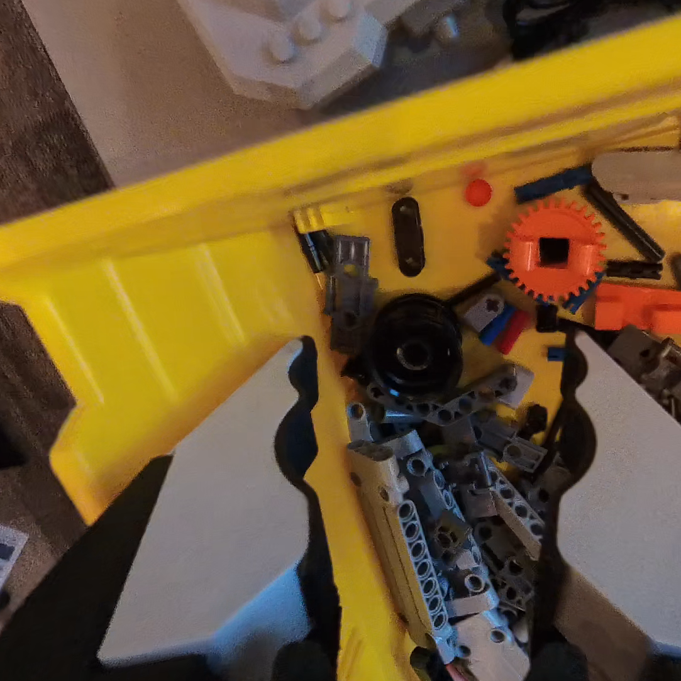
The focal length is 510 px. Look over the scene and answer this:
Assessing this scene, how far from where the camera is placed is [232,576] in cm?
7.2

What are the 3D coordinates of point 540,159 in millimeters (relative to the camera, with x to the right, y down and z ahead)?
(58, -52, 141)

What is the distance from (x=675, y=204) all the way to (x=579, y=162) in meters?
0.031

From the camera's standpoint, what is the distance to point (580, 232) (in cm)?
12.8

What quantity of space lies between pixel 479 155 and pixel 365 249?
8.3 cm

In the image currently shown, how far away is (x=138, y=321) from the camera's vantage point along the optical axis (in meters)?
0.113

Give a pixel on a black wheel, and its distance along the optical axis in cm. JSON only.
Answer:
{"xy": [414, 352], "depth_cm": 15.5}

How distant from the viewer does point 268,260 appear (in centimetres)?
15.6

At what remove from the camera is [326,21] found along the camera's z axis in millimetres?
124

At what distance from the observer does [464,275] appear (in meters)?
0.163

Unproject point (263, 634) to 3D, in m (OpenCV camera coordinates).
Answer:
(-0.010, 0.040, 0.069)

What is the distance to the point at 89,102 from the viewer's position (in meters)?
0.184

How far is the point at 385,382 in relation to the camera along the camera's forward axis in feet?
0.519

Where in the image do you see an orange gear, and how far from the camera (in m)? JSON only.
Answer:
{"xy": [554, 251], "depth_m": 0.139}
